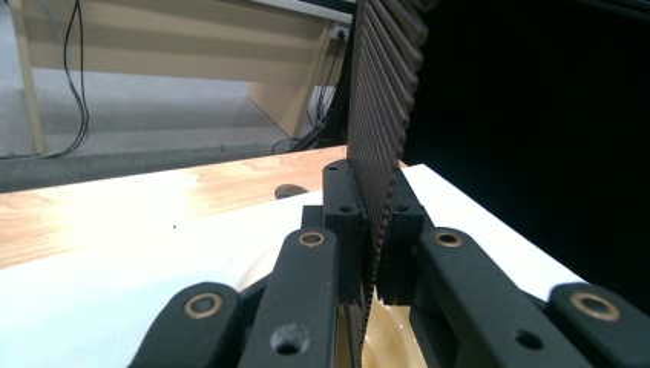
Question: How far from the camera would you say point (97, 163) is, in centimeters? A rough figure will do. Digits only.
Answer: 130

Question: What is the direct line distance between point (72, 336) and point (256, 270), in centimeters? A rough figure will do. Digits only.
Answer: 12

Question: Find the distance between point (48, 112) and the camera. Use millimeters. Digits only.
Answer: 1284

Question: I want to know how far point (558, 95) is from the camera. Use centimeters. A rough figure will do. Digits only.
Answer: 95

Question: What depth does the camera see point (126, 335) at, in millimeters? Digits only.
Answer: 201

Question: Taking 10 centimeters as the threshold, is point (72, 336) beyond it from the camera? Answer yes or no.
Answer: yes

